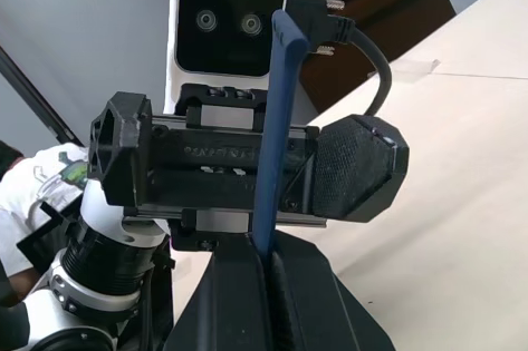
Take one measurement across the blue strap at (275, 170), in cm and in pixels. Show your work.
Actual size ≈ 4.3 cm
Edge pixels: (267, 257), (291, 19)
Size in the image = √((291 - 267)² + (257 - 19)²) = 239 px
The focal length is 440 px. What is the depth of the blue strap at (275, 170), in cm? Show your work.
Distance from the camera = focal length · actual size / size in the image = 440 · 4.3 / 239 = 7.9 cm
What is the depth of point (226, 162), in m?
0.15
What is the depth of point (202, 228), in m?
0.15
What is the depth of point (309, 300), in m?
0.07
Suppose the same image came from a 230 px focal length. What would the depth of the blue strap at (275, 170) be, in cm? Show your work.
Distance from the camera = focal length · actual size / size in the image = 230 · 4.3 / 239 = 4.1 cm
